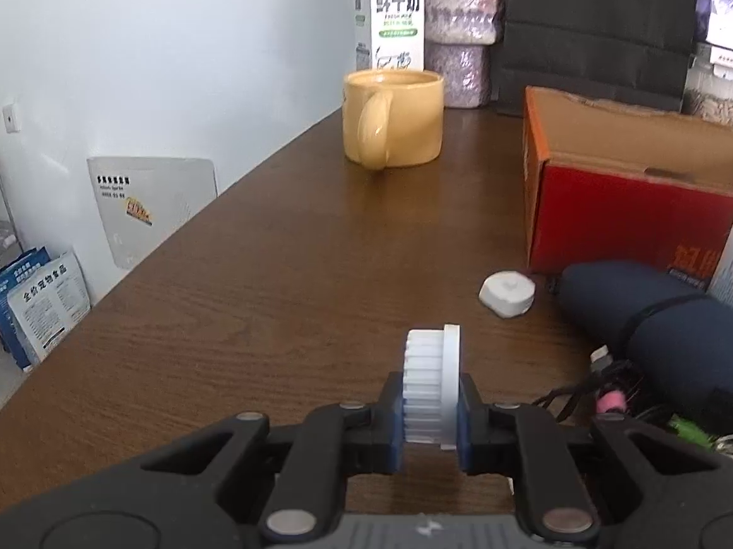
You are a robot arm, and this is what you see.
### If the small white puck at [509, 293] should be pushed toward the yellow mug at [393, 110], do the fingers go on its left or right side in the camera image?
Right.

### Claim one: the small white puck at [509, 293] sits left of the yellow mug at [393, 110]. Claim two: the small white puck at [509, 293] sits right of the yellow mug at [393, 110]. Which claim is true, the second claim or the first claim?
The second claim.

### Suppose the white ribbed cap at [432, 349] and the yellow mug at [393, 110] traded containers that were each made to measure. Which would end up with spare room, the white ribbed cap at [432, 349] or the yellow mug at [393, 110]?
The white ribbed cap.

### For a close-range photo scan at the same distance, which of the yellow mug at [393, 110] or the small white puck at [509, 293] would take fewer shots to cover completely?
The small white puck.

